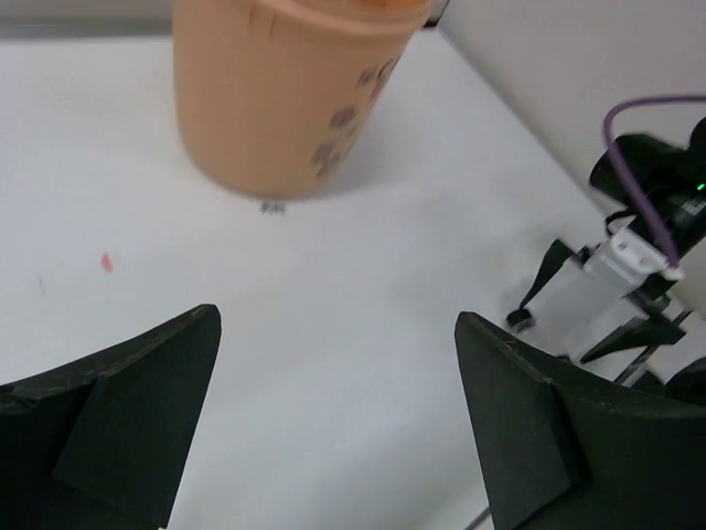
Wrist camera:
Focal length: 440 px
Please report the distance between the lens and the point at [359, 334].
Roughly 45.9 cm
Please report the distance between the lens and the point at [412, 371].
Roughly 45.7 cm
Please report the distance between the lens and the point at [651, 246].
Roughly 39.1 cm
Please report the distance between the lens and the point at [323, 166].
Roughly 48.3 cm
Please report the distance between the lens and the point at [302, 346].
Roughly 42.9 cm
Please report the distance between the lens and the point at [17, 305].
Roughly 35.9 cm
